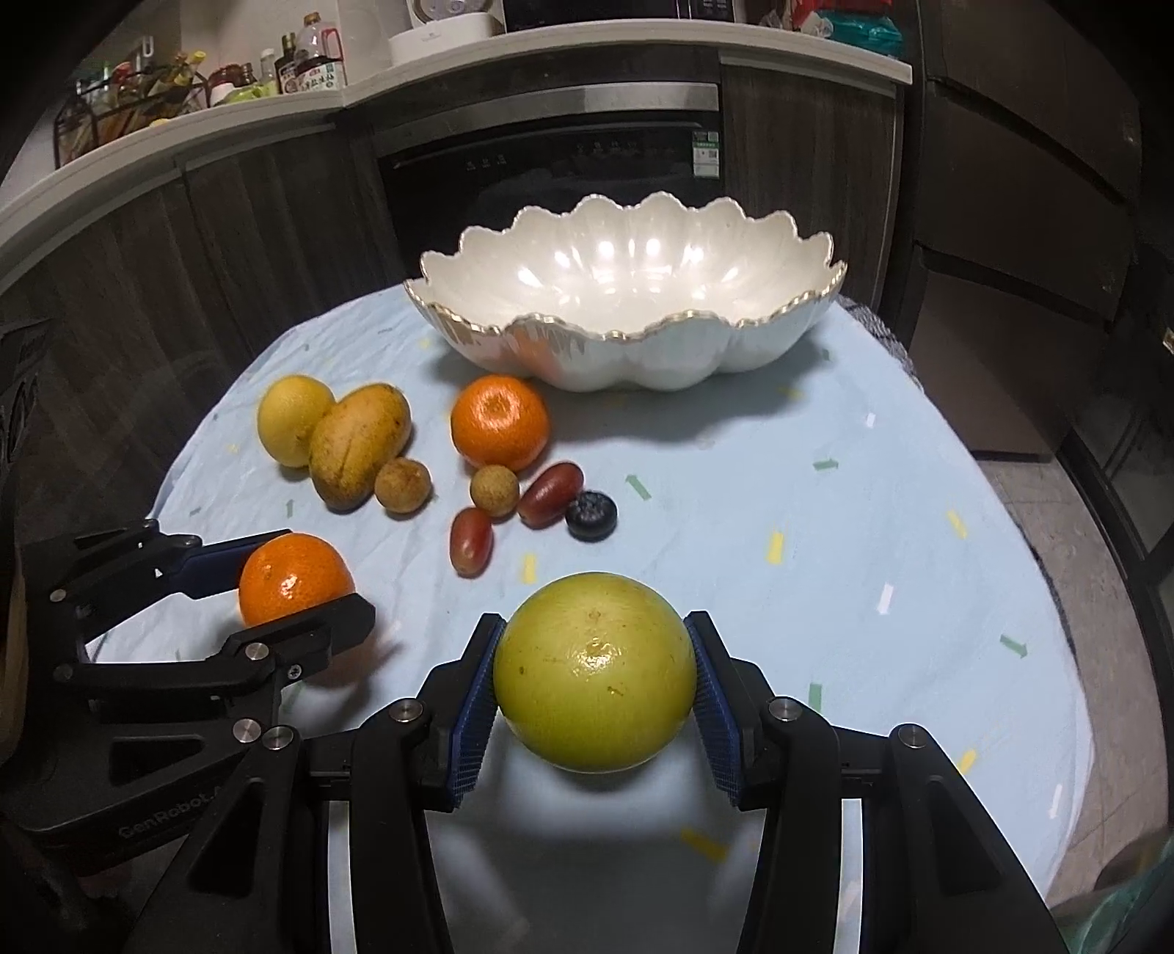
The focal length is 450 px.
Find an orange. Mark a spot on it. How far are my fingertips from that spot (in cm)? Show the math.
Where the fingertips would meet: pixel (597, 628), depth ≈ 12.9 cm
Orange: pixel (499, 419), depth ≈ 19.3 cm
Ahead = object depth - fingertip depth = 19.3 - 12.9 = 6.4 cm
Right of the fingertips ≈ -4.3 cm
Down from the fingertips ≈ -7.4 cm
Total distance = sqrt(ahead^2 + right^2 + down^2) = sqrt(6.4^2 + (-4.3)^2 + (-7.4)^2) = 10.7 cm
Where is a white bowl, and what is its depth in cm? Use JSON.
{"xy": [658, 293], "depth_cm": 33.0}
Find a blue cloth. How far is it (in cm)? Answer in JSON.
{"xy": [817, 508], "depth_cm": 17.7}
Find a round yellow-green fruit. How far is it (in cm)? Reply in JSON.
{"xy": [593, 664], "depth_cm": 8.1}
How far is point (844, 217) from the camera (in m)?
0.590
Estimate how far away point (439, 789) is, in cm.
6.1
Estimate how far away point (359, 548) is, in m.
0.191
